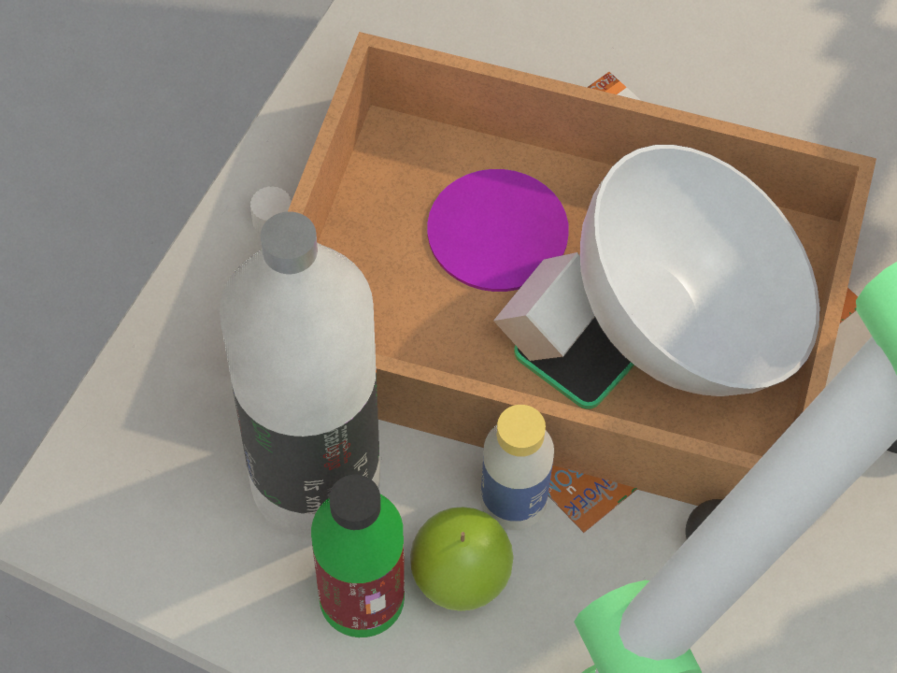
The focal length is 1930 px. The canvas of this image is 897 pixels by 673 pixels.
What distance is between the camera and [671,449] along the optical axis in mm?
1241

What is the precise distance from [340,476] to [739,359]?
0.30 metres

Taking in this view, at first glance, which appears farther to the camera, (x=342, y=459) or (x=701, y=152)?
(x=701, y=152)

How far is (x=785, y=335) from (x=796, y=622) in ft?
0.65

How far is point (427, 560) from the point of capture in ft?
4.01

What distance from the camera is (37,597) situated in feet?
6.79

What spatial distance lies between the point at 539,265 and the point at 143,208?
1057mm

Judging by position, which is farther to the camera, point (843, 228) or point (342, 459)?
point (843, 228)

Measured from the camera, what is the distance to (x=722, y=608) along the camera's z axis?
1022 millimetres

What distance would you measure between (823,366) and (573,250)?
0.712 ft

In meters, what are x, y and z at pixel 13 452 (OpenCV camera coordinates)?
(-0.485, 0.130, 2.151)

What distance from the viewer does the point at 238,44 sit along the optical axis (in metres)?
2.43

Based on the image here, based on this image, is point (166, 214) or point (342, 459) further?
point (166, 214)

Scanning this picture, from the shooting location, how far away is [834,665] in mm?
1248

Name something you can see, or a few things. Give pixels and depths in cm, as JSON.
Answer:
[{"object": "bottle", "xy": [517, 468], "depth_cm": 121.4}, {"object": "cap", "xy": [268, 205], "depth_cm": 138.6}]

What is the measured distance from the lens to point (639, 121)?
1.38 metres

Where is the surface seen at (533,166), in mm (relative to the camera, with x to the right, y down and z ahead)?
(63, -126, 1429)

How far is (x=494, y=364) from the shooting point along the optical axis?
1.35m
